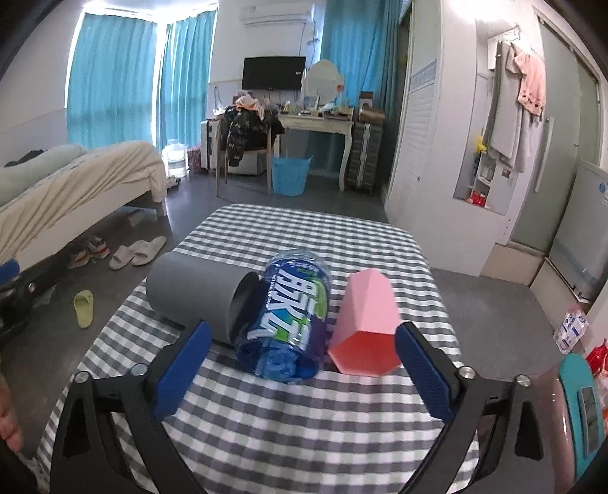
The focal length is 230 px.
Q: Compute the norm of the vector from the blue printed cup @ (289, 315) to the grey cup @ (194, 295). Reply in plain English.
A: Approximately 79 millimeters.
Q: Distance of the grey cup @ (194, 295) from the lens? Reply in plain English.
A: It's 171 millimeters away.
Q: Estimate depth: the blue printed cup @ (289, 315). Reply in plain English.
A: The depth is 160 millimeters.
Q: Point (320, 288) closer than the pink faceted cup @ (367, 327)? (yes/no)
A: No
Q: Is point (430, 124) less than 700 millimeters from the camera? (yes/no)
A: No
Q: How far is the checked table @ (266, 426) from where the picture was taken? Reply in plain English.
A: 142 millimeters.
